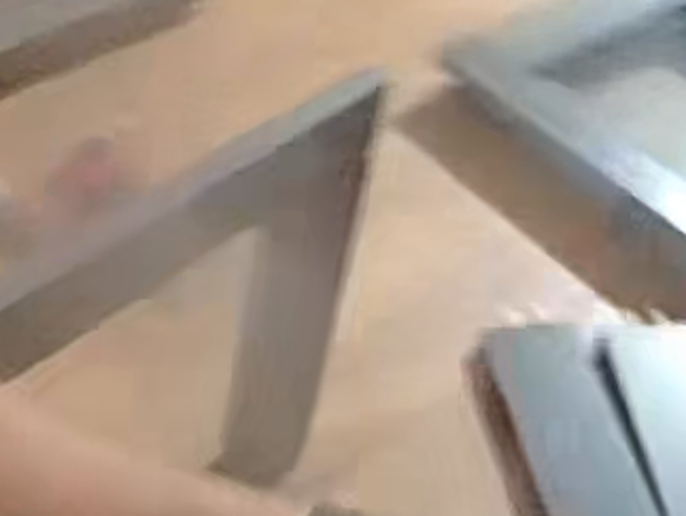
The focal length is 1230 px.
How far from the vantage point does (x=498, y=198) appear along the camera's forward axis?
101.9cm

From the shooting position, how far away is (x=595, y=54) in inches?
40.32

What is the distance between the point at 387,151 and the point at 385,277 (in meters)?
0.126

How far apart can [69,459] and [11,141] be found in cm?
61.7

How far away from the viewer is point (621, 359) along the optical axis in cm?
80.8

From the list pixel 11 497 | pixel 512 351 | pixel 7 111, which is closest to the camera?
pixel 11 497

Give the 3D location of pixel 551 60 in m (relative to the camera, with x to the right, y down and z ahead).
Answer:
(0.173, -0.164, 1.012)

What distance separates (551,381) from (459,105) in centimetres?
31.3

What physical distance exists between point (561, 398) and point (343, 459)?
15.3 cm

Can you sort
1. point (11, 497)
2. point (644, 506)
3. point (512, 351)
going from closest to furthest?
point (11, 497), point (644, 506), point (512, 351)

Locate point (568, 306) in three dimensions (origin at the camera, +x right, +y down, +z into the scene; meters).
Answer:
(0.152, 0.032, 0.833)

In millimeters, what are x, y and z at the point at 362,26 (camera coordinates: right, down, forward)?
(16, -197, 1033)

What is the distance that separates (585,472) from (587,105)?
14.66 inches

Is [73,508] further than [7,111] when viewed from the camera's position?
No

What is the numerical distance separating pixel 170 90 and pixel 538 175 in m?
0.314

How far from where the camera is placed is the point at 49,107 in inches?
39.25

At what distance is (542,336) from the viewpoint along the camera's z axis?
0.818 meters

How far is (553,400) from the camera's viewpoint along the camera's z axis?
0.786m

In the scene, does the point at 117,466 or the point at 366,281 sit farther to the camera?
the point at 366,281

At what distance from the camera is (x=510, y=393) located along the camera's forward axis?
79.2 centimetres

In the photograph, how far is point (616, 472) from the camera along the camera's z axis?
748mm

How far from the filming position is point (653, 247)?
0.969m

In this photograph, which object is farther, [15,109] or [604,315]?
[15,109]
